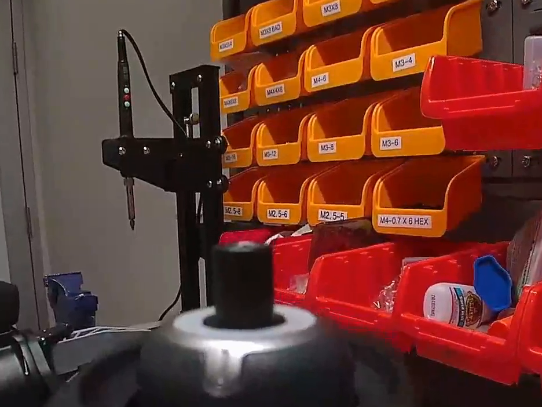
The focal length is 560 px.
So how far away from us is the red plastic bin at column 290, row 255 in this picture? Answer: 607 millimeters
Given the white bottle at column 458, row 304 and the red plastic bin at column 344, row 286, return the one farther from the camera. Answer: The red plastic bin
